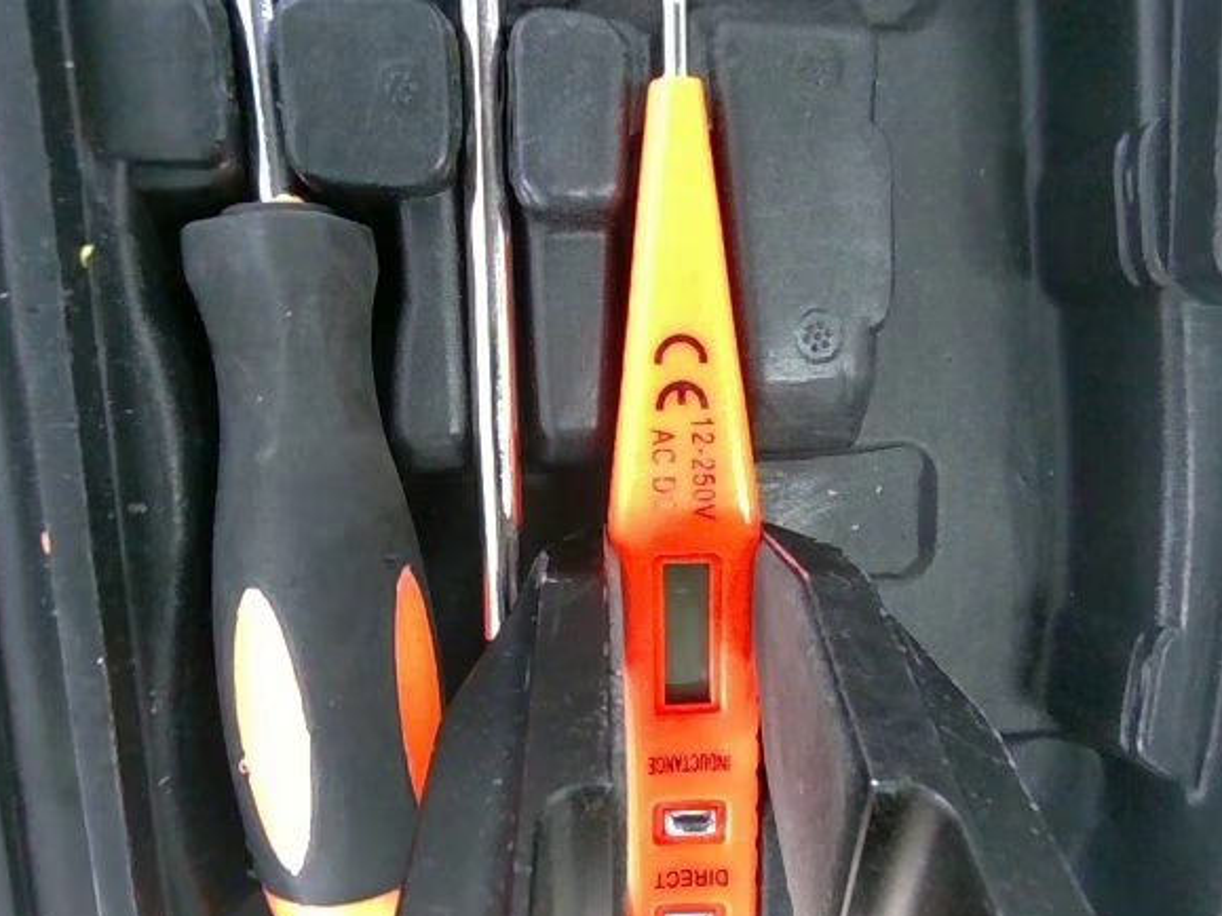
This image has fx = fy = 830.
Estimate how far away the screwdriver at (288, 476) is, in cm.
8.4
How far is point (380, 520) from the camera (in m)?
0.088
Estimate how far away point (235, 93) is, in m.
0.084
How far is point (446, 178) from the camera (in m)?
0.088
